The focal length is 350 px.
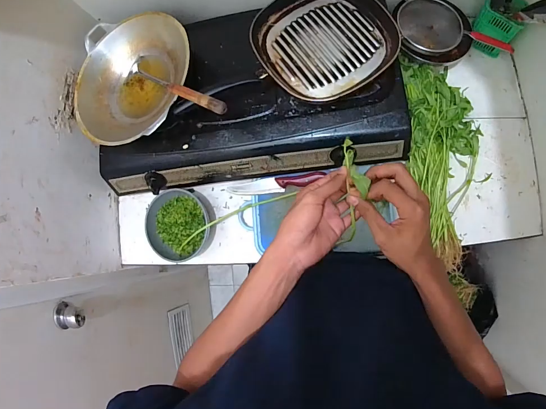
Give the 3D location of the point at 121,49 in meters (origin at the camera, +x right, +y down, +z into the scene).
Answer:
(-0.371, -0.354, 0.697)

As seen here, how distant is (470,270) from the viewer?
1065 mm

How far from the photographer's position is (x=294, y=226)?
1.372 feet

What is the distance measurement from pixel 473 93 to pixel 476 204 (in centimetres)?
28.6

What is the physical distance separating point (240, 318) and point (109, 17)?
809 mm

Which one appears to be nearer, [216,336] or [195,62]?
[216,336]

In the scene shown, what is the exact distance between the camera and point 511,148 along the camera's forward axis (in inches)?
27.31

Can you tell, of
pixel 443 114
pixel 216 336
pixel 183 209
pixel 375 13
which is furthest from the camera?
pixel 183 209

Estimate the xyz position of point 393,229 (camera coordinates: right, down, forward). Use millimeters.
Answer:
(144, 31, 397)

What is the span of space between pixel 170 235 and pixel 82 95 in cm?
39.5

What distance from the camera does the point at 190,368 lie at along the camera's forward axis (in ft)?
1.383

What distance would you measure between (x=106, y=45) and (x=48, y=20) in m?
0.167

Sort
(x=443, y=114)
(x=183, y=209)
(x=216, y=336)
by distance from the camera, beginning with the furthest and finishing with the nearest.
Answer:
(x=183, y=209)
(x=443, y=114)
(x=216, y=336)

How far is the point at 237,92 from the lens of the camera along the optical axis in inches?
27.14

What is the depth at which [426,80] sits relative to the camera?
68.5 cm

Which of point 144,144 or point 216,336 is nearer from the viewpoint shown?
point 216,336

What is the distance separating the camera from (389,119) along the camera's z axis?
63.6cm

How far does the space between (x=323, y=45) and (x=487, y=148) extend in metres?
0.466

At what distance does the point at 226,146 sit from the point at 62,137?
0.388 metres

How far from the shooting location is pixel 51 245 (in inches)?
24.35

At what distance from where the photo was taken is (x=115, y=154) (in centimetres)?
74.3

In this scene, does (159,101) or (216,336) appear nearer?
(216,336)

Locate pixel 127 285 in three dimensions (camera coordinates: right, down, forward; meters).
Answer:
(-0.472, 0.257, 1.015)
